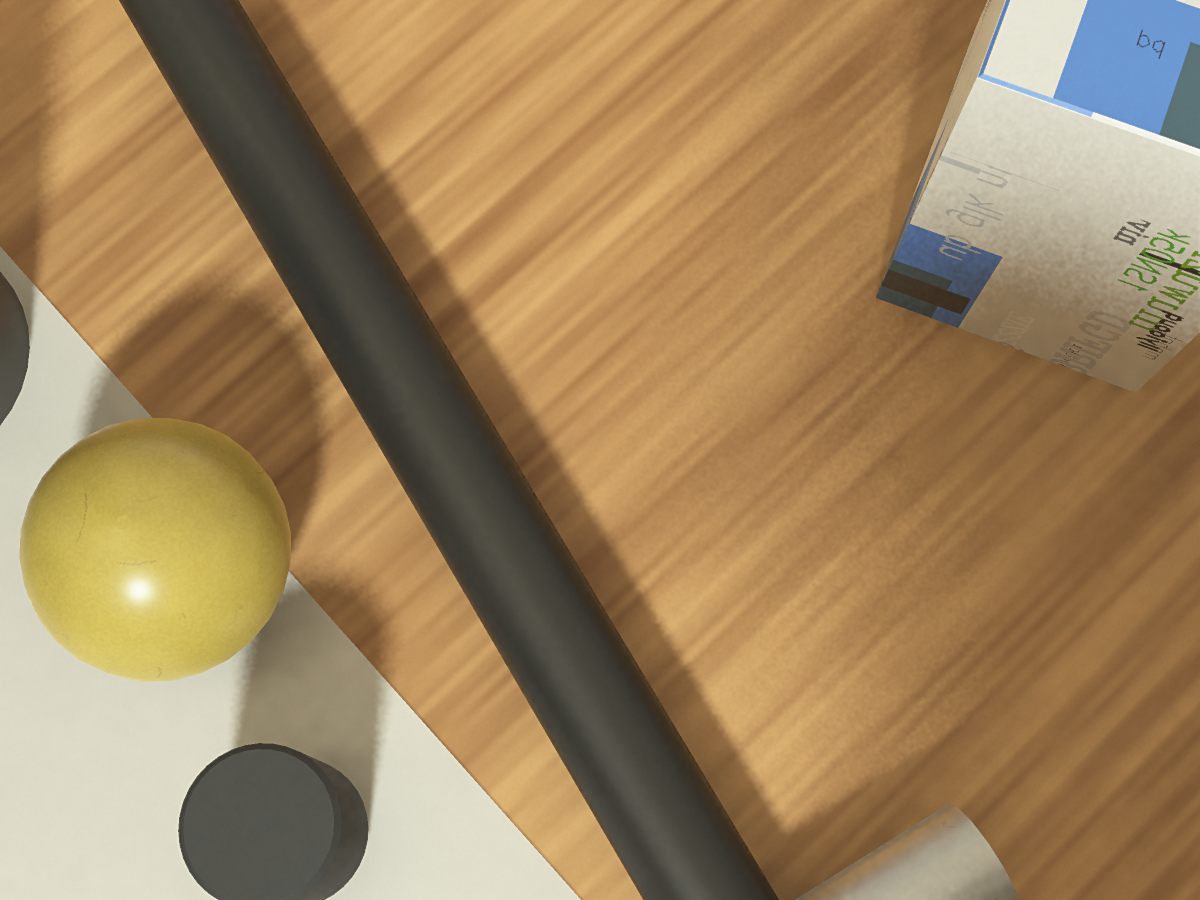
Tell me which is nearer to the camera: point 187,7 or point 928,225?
point 928,225

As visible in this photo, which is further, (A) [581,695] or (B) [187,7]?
(B) [187,7]

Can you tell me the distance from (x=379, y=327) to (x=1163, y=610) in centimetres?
19.1

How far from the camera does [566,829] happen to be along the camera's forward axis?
39.6 cm

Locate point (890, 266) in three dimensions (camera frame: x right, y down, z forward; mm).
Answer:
(66, -42, 404)

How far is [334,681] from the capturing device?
0.40 metres

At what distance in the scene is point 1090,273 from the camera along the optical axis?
0.37 meters

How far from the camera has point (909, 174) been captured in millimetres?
434

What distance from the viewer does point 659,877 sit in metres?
0.37

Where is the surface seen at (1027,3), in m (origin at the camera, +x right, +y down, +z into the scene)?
(0.075, -0.079, 0.313)

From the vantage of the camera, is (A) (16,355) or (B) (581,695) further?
(A) (16,355)

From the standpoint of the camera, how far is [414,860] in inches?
15.52

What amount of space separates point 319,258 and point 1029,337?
16.5cm

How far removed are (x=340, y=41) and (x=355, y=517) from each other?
4.79 inches

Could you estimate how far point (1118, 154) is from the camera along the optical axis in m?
0.32

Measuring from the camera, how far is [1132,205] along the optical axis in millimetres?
332

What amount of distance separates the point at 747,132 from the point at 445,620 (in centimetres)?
14.1
